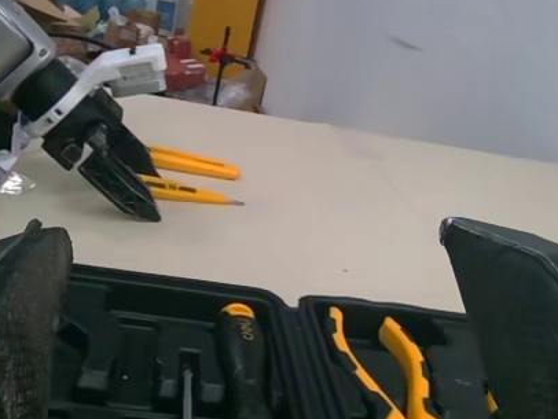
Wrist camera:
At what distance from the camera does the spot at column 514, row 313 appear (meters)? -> About 0.082 m.
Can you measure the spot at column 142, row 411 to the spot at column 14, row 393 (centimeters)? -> About 18.5 cm.
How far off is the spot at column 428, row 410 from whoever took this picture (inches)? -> About 10.3 in.
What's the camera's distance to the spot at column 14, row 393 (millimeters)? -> About 67 mm.
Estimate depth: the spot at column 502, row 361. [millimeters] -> About 85 mm.
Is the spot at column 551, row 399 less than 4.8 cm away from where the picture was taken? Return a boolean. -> False
